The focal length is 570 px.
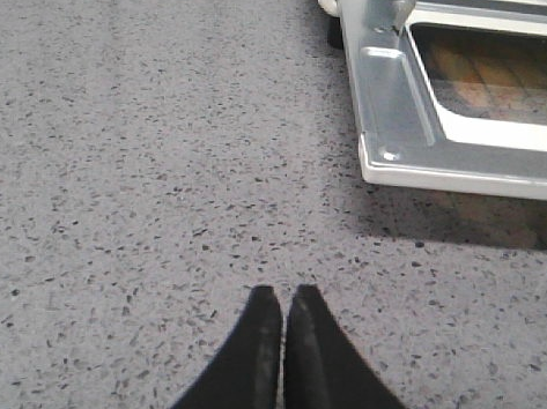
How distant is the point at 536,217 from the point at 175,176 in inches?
5.45

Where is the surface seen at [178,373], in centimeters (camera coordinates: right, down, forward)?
(-2.5, 4.5, 15.8)

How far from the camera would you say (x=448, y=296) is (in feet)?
0.61

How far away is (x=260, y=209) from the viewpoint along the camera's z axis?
0.699 ft

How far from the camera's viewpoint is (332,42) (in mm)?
335

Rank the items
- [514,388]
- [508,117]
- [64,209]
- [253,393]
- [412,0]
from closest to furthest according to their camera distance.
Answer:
1. [253,393]
2. [514,388]
3. [64,209]
4. [412,0]
5. [508,117]

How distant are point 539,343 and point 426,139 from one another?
0.07 m

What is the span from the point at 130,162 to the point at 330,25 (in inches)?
6.34

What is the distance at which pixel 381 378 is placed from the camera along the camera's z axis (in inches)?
6.35

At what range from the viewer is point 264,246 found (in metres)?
0.20

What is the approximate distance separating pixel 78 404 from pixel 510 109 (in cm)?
23.9

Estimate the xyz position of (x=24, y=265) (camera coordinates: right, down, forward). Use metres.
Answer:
(-0.078, 0.019, 0.185)

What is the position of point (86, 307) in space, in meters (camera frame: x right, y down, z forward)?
(-0.055, 0.030, 0.173)

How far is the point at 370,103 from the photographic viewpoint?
0.663 feet

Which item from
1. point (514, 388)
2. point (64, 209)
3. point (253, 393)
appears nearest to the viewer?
point (253, 393)

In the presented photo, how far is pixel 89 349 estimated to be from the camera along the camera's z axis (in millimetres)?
162

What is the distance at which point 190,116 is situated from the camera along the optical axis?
261 mm

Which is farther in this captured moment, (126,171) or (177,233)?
(126,171)

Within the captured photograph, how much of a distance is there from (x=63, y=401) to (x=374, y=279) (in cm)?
9.8

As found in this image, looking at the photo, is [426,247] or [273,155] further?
[273,155]

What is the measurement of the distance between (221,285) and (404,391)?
0.205 feet

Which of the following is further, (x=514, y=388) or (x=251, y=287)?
(x=251, y=287)

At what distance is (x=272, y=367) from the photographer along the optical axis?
0.273ft
